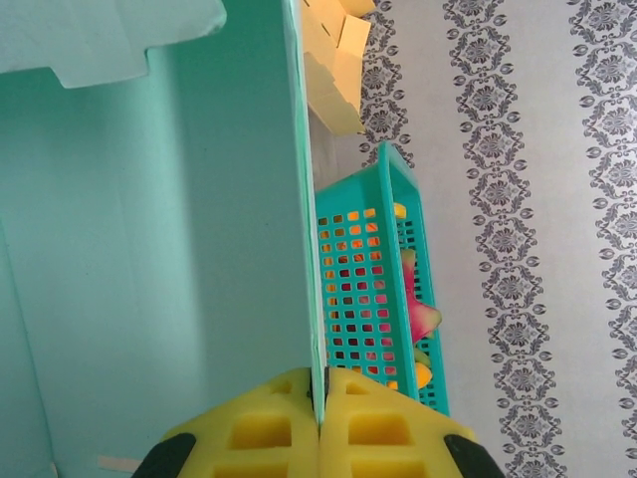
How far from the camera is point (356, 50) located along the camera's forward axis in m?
0.524

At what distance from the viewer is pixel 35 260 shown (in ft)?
0.465

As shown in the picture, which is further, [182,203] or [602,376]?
[602,376]

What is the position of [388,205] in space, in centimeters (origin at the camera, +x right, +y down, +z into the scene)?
(4.8, -2.6, 27.1)

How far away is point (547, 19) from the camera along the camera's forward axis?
459 mm

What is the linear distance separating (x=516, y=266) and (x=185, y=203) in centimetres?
45.8

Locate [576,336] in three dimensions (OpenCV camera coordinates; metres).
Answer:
(0.313, 0.112, 0.469)

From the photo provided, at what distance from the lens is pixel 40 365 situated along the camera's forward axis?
0.490 ft

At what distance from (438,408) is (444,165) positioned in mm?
312

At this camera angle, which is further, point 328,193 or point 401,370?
point 328,193

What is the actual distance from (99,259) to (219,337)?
52 millimetres

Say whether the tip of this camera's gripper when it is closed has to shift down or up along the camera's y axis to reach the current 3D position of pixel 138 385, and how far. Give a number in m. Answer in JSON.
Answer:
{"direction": "down", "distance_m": 0.020}

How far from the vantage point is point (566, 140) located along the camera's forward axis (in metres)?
0.460

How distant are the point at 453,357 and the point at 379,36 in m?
0.439

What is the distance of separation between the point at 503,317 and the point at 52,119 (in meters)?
0.506

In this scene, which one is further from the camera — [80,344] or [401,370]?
[401,370]

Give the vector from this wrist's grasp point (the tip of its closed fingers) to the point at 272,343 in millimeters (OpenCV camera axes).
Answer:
(-17, 0, 44)

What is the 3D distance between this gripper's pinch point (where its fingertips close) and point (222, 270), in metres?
0.062

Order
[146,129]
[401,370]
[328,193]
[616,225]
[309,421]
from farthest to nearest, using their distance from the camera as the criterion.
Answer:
[616,225] > [328,193] > [401,370] > [146,129] > [309,421]

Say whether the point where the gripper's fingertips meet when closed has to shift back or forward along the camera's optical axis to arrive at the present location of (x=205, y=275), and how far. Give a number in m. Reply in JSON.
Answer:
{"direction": "forward", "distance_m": 0.047}

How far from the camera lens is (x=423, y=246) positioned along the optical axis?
504 mm

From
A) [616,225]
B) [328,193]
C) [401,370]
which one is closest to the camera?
[401,370]

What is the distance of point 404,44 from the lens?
51.2 centimetres

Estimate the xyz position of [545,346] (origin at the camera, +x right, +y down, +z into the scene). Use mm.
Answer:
(282, 127, 481)

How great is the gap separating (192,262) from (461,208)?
0.432m

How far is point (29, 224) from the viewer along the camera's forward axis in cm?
13.9

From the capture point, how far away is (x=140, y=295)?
0.473ft
